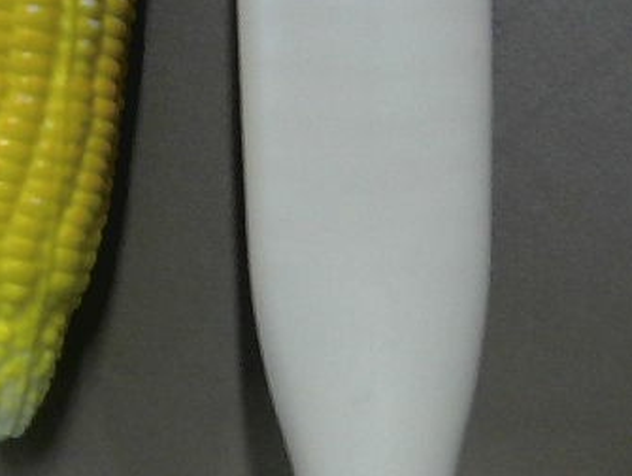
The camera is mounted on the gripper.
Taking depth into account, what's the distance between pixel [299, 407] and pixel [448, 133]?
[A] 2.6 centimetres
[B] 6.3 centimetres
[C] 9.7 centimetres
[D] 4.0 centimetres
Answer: D
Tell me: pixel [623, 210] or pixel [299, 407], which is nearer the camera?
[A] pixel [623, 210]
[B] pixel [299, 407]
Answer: B
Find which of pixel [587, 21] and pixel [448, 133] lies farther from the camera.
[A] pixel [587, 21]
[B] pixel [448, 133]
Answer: A
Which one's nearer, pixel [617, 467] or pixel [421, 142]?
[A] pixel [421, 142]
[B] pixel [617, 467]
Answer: A
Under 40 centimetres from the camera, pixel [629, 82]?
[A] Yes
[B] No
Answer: A
